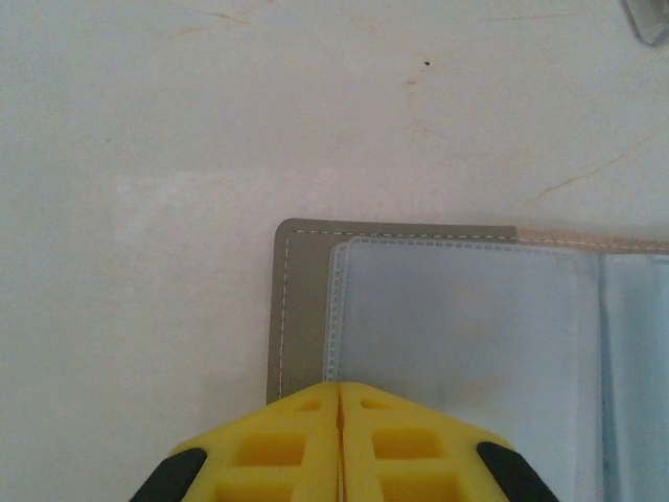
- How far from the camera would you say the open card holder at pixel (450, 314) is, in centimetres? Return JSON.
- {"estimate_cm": 9.6}
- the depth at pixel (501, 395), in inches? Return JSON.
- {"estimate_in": 3.8}
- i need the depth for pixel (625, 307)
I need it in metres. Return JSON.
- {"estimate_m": 0.096}
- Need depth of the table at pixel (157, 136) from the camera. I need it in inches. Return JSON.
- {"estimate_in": 4.0}
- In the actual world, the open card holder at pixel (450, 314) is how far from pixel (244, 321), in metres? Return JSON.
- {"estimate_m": 0.049}
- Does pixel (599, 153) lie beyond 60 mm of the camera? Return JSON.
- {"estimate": true}
